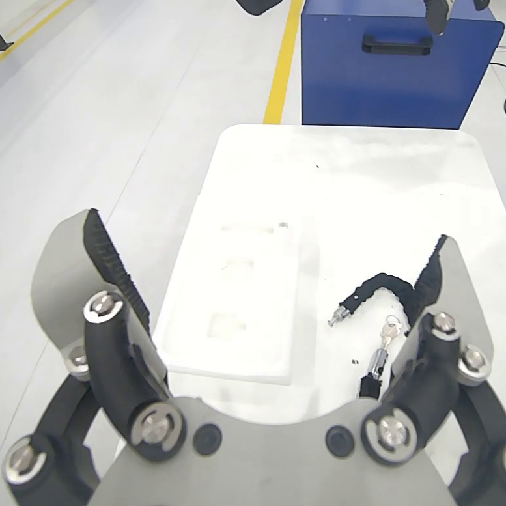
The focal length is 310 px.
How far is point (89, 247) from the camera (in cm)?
8.8
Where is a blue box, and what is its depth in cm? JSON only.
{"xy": [359, 78], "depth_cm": 71.3}
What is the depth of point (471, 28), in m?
0.59
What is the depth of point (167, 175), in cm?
152.1
